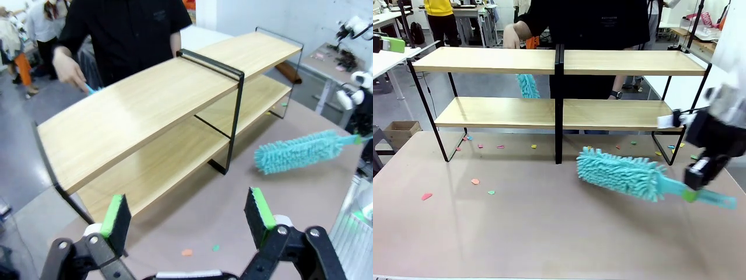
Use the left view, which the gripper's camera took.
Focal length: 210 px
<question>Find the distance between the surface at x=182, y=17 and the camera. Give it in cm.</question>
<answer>81.9 cm</answer>
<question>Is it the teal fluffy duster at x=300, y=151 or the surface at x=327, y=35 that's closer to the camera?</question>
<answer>the teal fluffy duster at x=300, y=151</answer>
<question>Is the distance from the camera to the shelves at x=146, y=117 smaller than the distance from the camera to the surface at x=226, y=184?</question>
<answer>yes</answer>
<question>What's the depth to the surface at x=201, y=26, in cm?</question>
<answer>204.0 cm</answer>
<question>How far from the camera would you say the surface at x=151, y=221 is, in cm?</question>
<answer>57.5 cm</answer>
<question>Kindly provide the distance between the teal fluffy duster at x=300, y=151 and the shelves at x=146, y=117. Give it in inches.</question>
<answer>18.3 in</answer>
